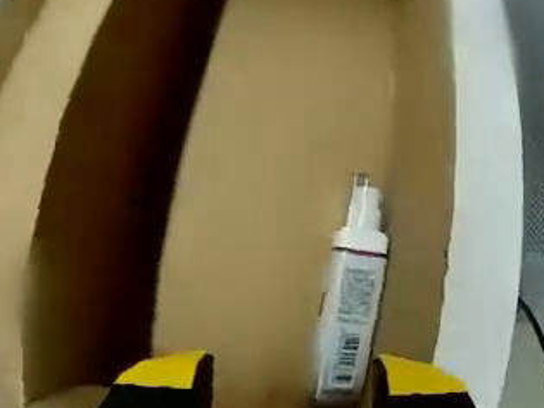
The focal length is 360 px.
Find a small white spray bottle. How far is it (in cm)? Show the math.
Location: (358, 253)
Edge pixels: (327, 287), (380, 296)
Apparent size = sqrt((380 - 327)**2 + (296 - 287)**2) = 54 px
Physical size ~ 2.7 cm
Depth = focal length * physical size / apparent size = 360 * 2.7 / 54 = 18.0 cm
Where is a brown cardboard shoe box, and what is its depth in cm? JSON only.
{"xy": [185, 75], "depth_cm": 21.7}
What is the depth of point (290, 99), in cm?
22.2
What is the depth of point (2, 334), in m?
0.12
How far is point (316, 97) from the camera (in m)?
0.22
